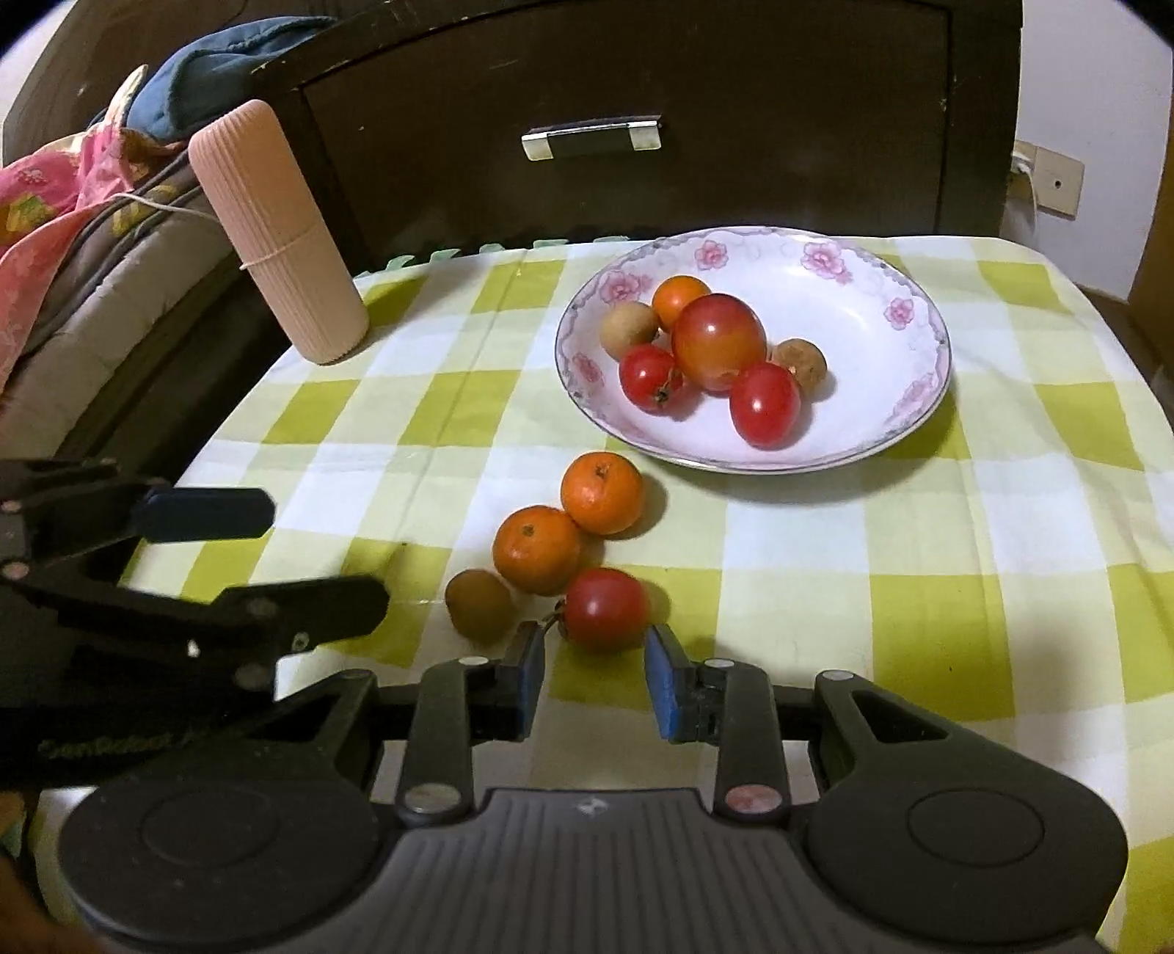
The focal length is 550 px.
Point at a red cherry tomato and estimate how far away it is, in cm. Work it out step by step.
Pixel: (764, 395)
Edge pixels: (731, 388), (796, 420)
Size in the image = √((796 − 731)² + (420 − 388)²) = 72 px
Actual size ≈ 2.9 cm
Depth = focal length × actual size / size in the image = 550 × 2.9 / 72 = 22.2 cm
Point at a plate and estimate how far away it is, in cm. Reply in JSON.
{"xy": [878, 329], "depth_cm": 23.9}
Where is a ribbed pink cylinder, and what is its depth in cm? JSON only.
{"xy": [242, 160], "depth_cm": 21.2}
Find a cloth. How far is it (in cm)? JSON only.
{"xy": [988, 568], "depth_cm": 17.1}
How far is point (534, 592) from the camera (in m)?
0.20
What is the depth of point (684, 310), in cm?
23.0
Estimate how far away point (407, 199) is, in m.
0.37
